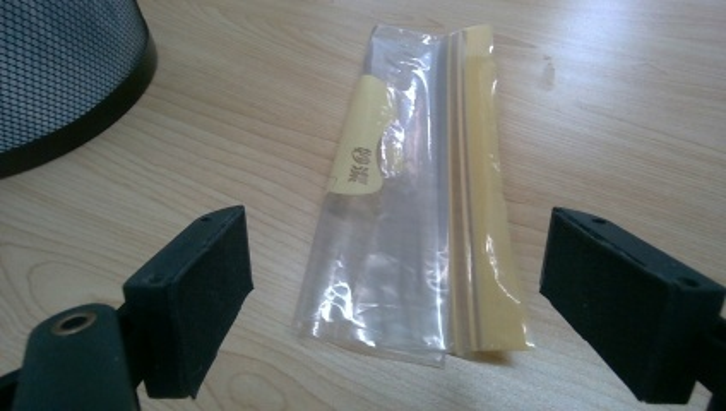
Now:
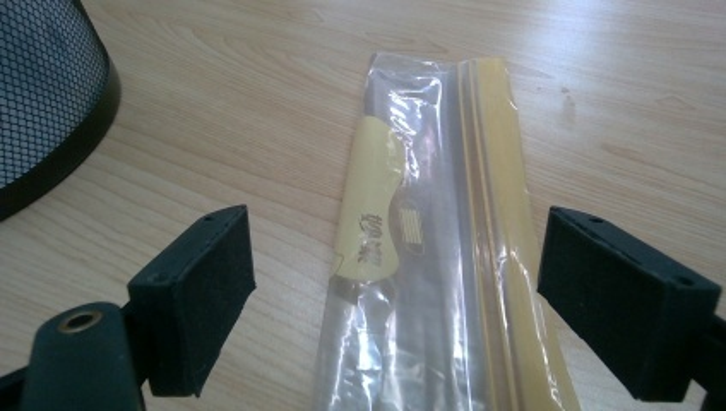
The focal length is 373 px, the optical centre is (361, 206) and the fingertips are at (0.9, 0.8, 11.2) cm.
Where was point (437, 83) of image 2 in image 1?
[429, 50]
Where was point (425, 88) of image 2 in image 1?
[418, 55]
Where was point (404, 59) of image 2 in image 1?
[402, 30]
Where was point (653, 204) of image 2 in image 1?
[614, 150]
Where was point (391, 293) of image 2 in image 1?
[375, 212]
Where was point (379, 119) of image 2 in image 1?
[374, 78]
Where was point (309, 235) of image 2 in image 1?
[310, 168]
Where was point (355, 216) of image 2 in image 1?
[348, 149]
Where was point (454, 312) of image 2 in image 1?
[428, 227]
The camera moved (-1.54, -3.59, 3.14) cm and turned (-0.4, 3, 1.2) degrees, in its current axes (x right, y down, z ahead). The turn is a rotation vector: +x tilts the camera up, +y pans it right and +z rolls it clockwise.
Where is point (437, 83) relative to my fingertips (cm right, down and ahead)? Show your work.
Same point in image 1: (429, 50)
Lens distortion: small
Corrected for the turn = (429, 50) rotated by (0.4, -3, -1.2) degrees = (406, 47)
Shift in y = 47 − 83 = -36 px
Pixels from centre = 47 − 206 = -159 px
Depth = (focal length × move down − pixels from centre × move ahead) / shift = (373 × (-3.59) − (-159) × 3.14) / (-36) = (-1339.07 − (-499.26)) / (-36) = -839.81 / (-36) = 23.3 cm
Right of the camera = (x − centre x) × depth / focal length = (437 − 361) × 23.3 / 373 = 4.7 cm
Down from the camera = (y − centre y) × depth / focal length = (83 − 206) × 23.3 / 373 = -7.7 cm
From the fingertips = (right, down, depth) − fingertips = (4.7, -7.7, 23.3) − (0.9, 0.8, 11.2) = (3.8, -8.5, 12.1) cm
Between the fingers? no
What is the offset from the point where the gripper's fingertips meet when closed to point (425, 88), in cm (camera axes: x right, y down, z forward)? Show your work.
Same point in image 1: (418, 55)
Lens distortion: small
Corrected for the turn = (418, 55) rotated by (0.4, -3, -1.2) degrees = (395, 52)
Shift in y = 52 − 88 = -36 px
Pixels from centre = 52 − 206 = -154 px
Depth = (focal length × move down − pixels from centre × move ahead) / shift = (373 × (-3.59) − (-154) × 3.14) / (-36) = (-1339.07 − (-483.56)) / (-36) = -855.51 / (-36) = 23.8 cm
Right of the camera = (x − centre x) × depth / focal length = (425 − 361) × 23.8 / 373 = 4.1 cm
Down from the camera = (y − centre y) × depth / focal length = (88 − 206) × 23.8 / 373 = -7.5 cm
From the fingertips = (right, down, depth) − fingertips = (4.1, -7.5, 23.8) − (0.9, 0.8, 11.2) = (3.2, -8.3, 12.6) cm
Between the fingers? no
